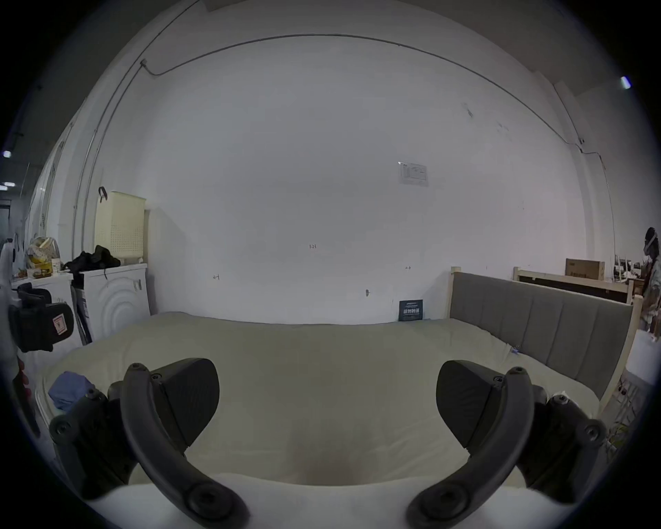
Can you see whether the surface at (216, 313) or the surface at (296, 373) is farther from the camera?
The surface at (216, 313).
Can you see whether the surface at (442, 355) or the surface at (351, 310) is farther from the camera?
The surface at (351, 310).
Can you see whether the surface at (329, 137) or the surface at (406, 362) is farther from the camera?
The surface at (329, 137).
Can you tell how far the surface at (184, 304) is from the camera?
About 115.1 centimetres.
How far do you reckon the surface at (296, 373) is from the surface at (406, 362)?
About 41.6 centimetres.
